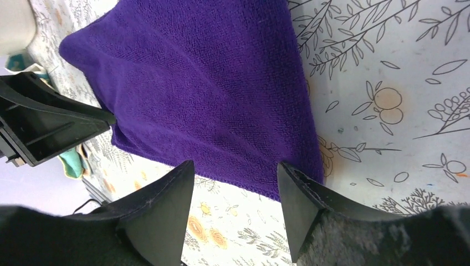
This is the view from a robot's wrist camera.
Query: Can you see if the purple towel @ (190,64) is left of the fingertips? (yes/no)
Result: Yes.
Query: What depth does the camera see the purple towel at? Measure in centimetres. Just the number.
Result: 16.5
